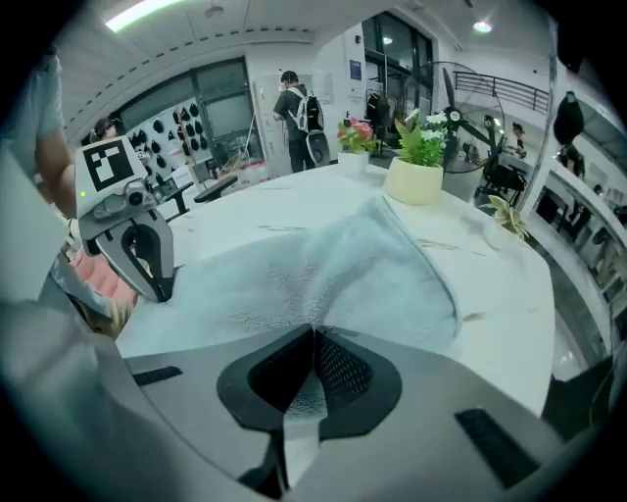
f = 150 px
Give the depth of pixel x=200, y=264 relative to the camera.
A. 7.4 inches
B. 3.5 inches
A
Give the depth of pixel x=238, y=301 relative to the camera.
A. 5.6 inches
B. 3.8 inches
A
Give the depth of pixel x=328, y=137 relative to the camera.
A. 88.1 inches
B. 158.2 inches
A
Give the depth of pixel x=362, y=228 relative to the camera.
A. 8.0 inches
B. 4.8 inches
A
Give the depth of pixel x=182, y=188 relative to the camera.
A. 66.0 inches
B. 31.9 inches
B
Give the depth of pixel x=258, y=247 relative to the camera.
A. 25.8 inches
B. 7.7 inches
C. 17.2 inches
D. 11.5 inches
B
